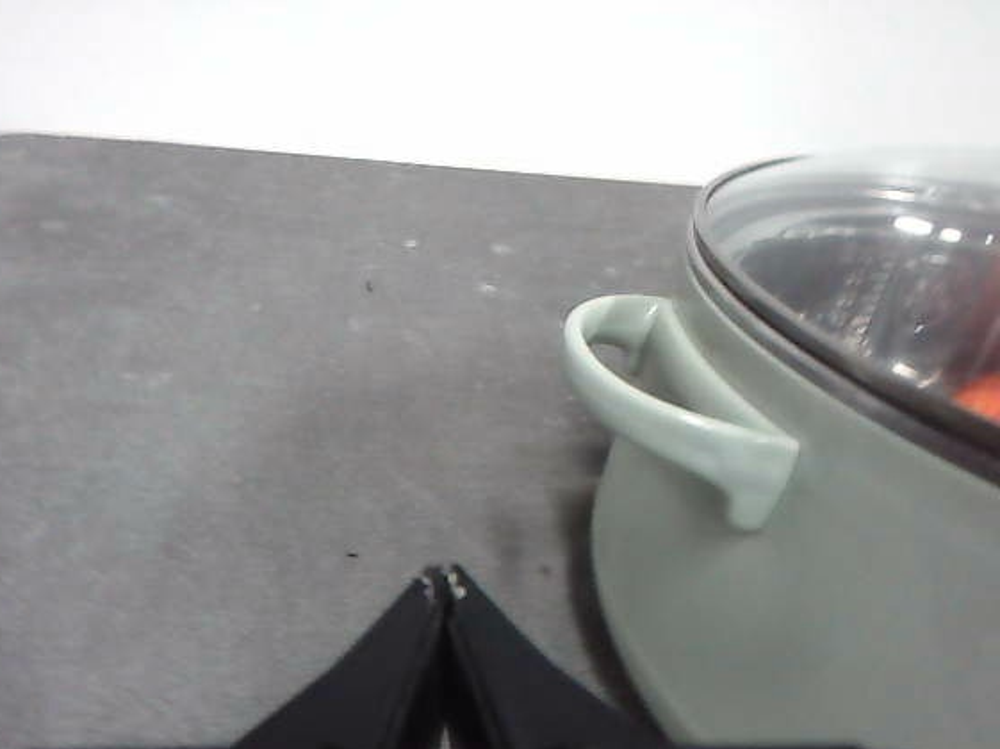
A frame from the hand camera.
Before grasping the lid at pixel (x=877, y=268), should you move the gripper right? Yes.
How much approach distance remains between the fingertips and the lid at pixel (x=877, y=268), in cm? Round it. 19 centimetres.
